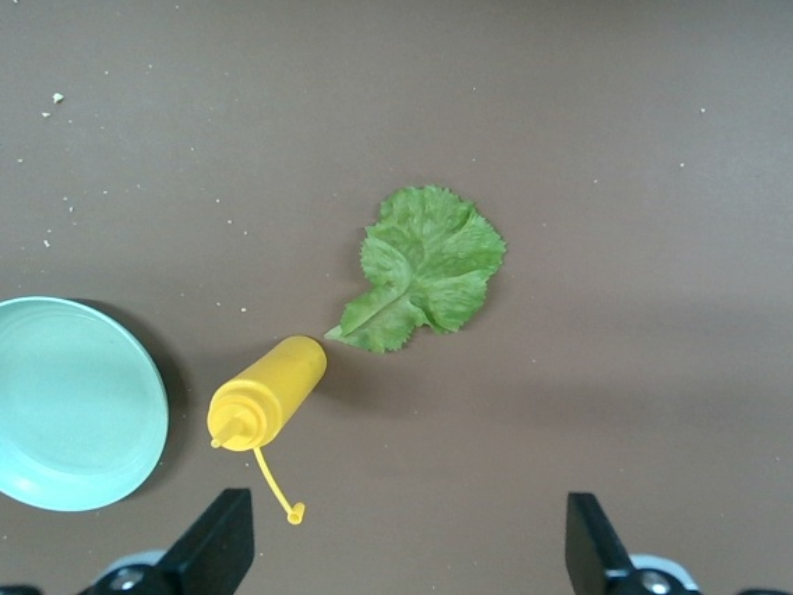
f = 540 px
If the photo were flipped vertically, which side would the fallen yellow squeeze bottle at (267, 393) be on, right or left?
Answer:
left
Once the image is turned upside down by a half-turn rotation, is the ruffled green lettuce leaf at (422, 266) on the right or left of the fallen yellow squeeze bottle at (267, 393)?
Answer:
left
